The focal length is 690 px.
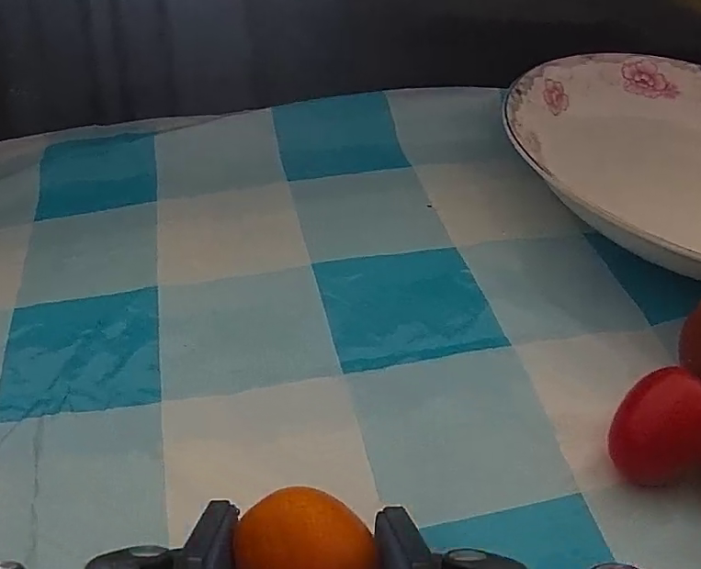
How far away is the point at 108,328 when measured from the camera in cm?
22.2

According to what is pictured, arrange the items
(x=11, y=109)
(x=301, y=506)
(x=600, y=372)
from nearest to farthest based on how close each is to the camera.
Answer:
1. (x=301, y=506)
2. (x=600, y=372)
3. (x=11, y=109)

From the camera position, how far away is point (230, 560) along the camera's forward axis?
12.8 cm

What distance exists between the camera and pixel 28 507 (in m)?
0.17

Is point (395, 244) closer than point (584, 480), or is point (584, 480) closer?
point (584, 480)

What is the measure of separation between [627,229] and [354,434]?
0.366 feet

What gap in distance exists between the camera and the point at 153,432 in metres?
0.19

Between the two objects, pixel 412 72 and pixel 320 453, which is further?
pixel 412 72

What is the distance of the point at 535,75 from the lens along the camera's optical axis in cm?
30.6

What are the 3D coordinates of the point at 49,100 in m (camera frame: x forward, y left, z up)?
(0.311, 0.148, 0.096)

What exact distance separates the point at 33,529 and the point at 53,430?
0.04m

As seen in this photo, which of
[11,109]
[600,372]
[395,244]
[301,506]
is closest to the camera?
[301,506]

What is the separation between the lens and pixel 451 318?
22.7cm

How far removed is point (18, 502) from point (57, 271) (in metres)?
0.10

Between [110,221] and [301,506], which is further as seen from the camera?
[110,221]

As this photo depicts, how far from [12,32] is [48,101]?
42mm

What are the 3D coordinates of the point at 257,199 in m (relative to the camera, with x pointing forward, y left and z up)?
(0.280, 0.038, 0.035)

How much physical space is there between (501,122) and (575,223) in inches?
3.02

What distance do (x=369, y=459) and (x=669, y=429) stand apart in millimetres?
83

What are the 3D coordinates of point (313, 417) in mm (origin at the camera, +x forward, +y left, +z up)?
(194, 10, -38)

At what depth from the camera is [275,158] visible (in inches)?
11.84

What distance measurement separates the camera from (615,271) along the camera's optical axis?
9.79 inches

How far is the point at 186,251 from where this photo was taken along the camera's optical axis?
255 millimetres
